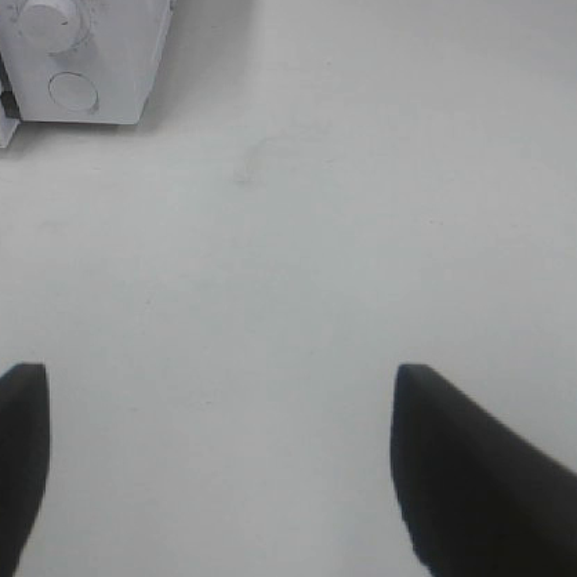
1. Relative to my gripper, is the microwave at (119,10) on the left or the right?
Left.
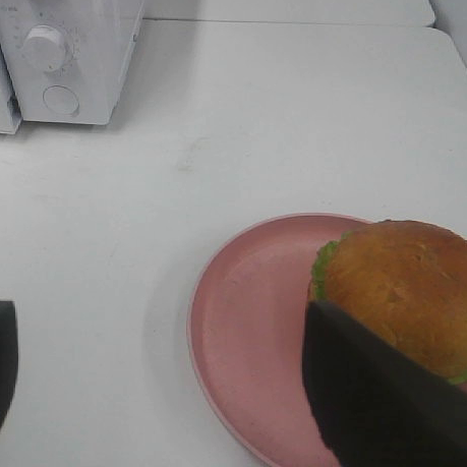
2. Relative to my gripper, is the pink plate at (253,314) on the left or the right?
Right.
